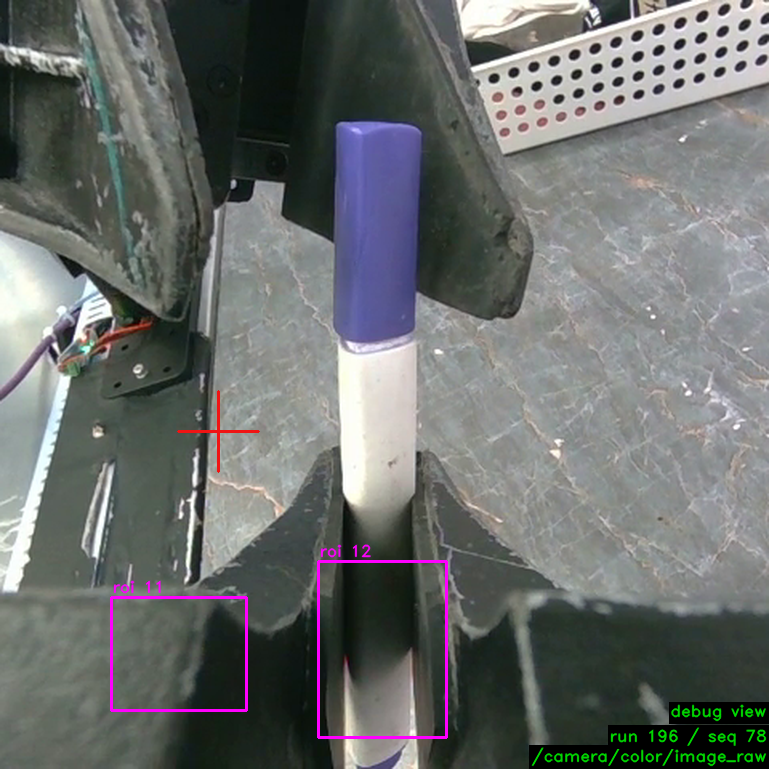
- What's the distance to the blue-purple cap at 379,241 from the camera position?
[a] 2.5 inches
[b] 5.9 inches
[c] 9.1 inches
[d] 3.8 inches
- d
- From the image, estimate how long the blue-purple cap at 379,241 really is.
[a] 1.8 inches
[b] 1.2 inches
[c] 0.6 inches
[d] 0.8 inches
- b
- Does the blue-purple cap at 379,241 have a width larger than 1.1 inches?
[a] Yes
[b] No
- b
